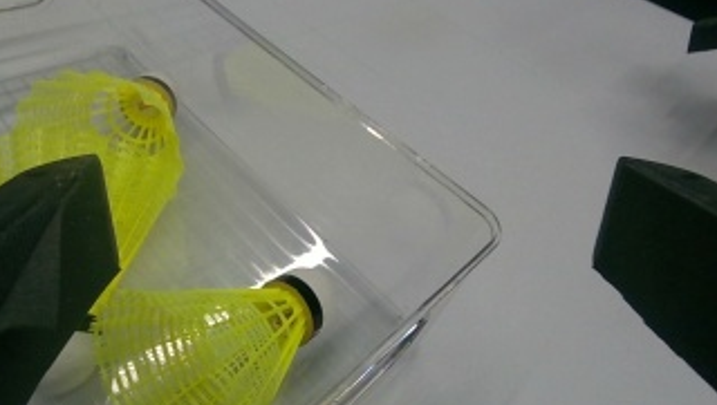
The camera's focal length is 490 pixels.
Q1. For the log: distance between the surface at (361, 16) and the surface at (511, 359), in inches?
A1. 16.4 in

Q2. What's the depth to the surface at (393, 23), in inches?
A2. 22.6 in

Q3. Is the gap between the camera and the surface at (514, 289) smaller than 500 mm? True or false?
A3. true

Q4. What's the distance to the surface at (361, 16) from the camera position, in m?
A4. 0.570 m

